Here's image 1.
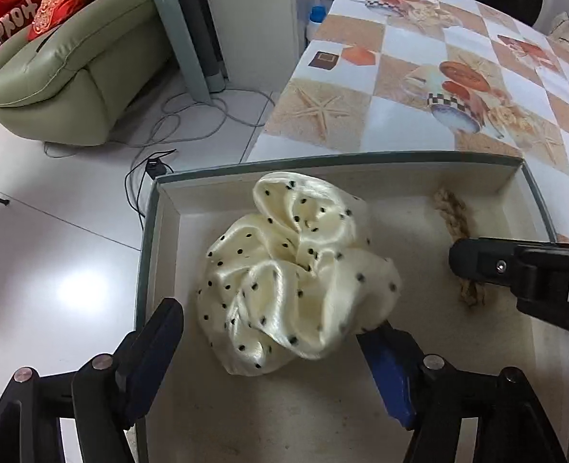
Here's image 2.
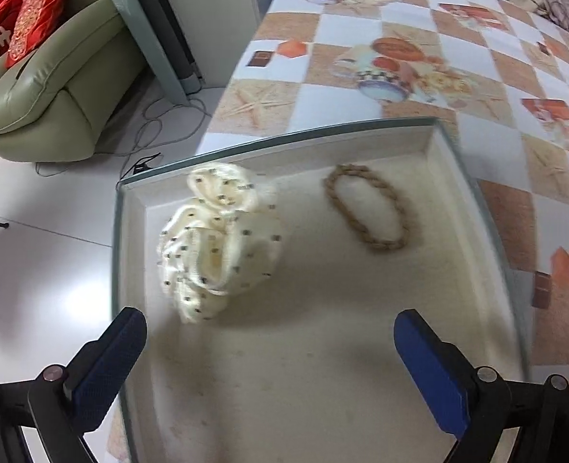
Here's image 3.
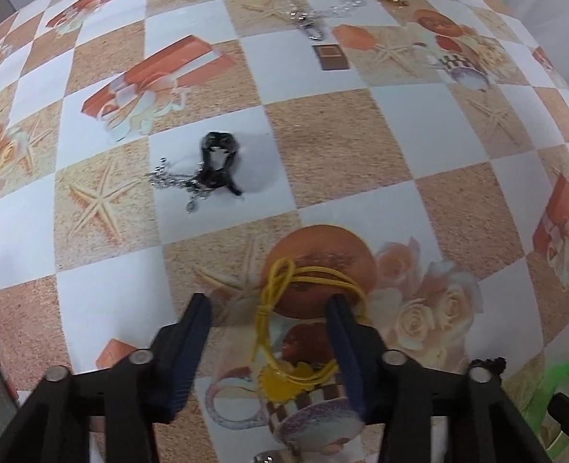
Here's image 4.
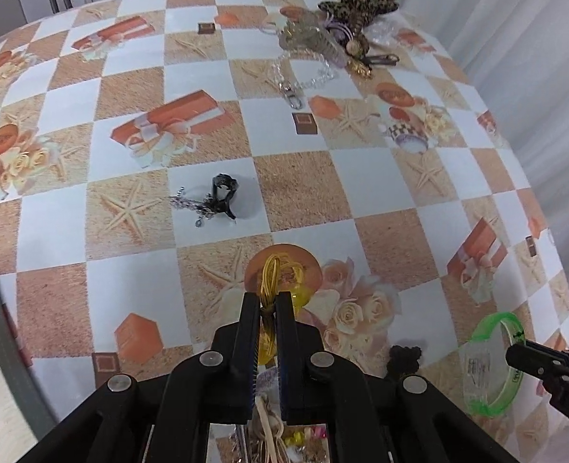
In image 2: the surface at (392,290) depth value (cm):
16
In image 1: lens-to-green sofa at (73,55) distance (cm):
46
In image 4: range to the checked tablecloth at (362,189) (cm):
24
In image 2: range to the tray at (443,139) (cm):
16
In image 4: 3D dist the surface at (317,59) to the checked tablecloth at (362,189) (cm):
17
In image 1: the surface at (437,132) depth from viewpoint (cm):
18
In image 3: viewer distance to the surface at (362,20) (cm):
18
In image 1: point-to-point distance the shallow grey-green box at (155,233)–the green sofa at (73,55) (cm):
67
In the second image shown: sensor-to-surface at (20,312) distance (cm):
79
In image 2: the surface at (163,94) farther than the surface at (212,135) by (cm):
83
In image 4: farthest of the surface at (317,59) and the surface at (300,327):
surface at (317,59)
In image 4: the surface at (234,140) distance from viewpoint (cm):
23
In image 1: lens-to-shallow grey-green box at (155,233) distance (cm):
13
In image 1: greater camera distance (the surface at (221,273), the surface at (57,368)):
surface at (57,368)
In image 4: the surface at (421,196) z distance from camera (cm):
25
